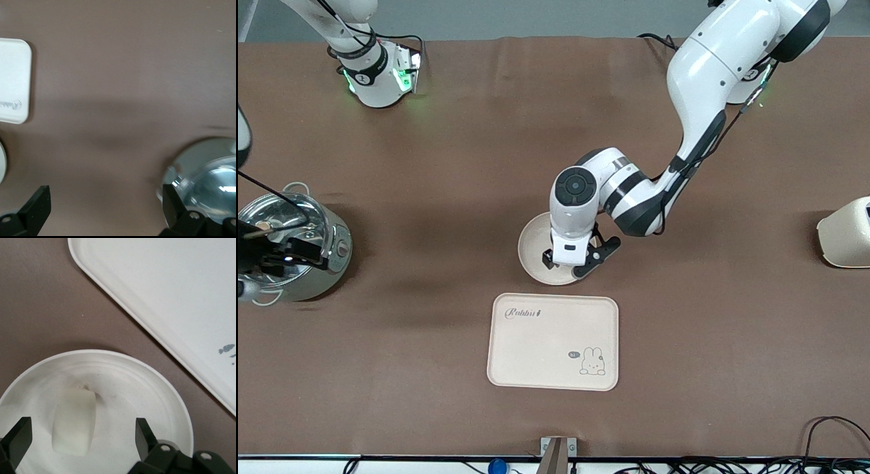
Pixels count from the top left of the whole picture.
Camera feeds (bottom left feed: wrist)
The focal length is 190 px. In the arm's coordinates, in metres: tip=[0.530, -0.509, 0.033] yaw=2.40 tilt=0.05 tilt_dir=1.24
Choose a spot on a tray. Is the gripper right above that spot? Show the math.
Tray: pixel (192, 302)
Going straight down, the gripper lands at: (83, 430)
Error right in the image ~ 0.106 m
Error up in the image ~ 0.109 m
Image right, in the arm's axes = (cos(yaw), sin(yaw)) = (cos(2.40), sin(2.40)) = (-0.737, 0.675)
Image up, in the arm's axes = (-sin(yaw), cos(yaw)) = (-0.675, -0.737)
Move = error right * image right + error up * image up = 0.106 * (-0.737, 0.675) + 0.109 * (-0.675, -0.737) = (-0.152, -0.009) m
Target = tip + move = (0.530, -0.509) + (-0.152, -0.009) = (0.378, -0.518) m
Length of the move = sqrt((-0.152)**2 + (-0.009)**2) = 0.152 m
Lined up (within 0.02 m)? 0.152 >= 0.02, so no
